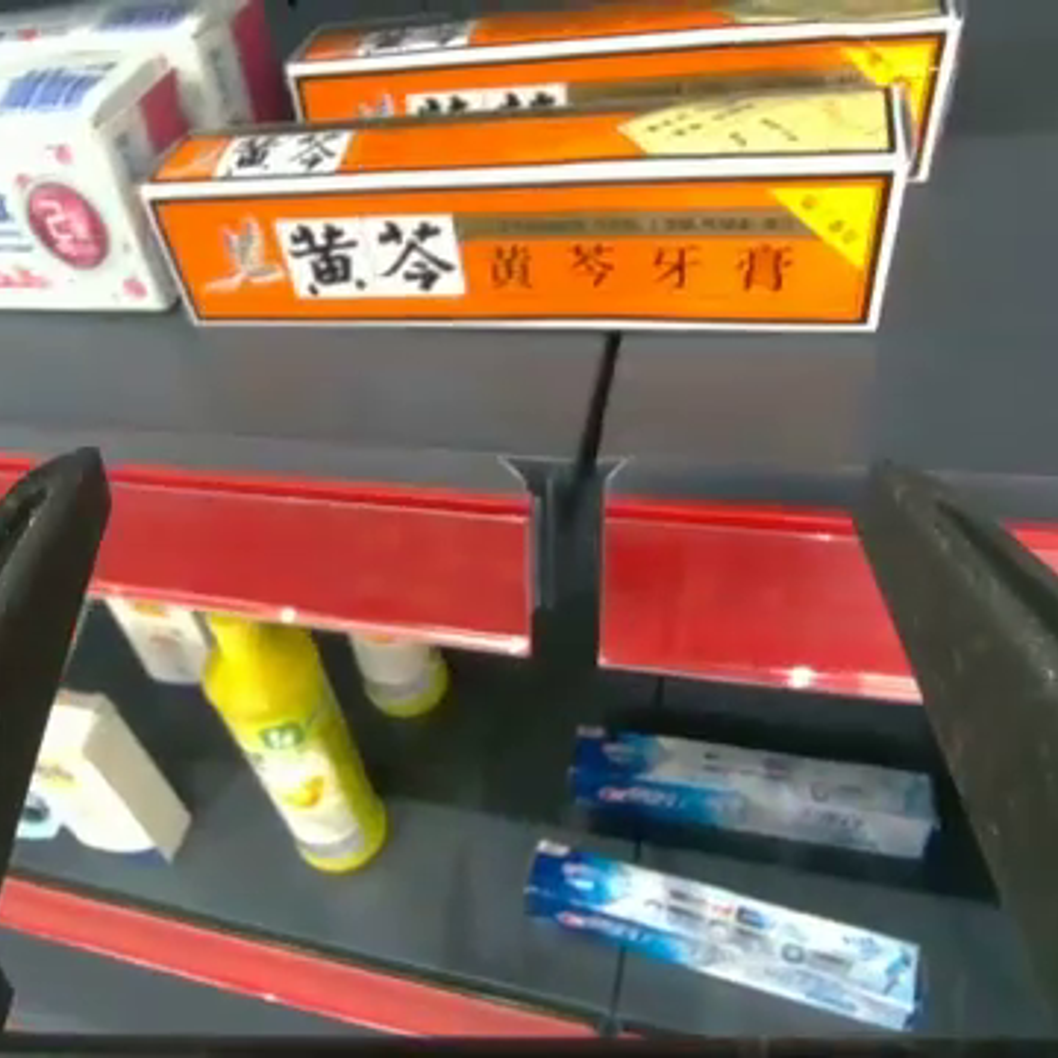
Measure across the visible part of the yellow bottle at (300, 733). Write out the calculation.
Actual span ~ 5.5 cm
Edges: (245, 757), (342, 716)
Span in the image = sqrt((342 - 245)**2 + (757 - 716)**2) = 105 px
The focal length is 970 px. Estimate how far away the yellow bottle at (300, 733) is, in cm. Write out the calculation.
Distance from the camera = focal length * actual span / span in the image = 970 * 5.5 / 105 = 50.8 cm
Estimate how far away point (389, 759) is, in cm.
65.0
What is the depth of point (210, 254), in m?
0.277
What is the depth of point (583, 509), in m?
0.230
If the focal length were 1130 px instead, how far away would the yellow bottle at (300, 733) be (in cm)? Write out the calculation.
Distance from the camera = focal length * actual span / span in the image = 1130 * 5.5 / 105 = 59.2 cm
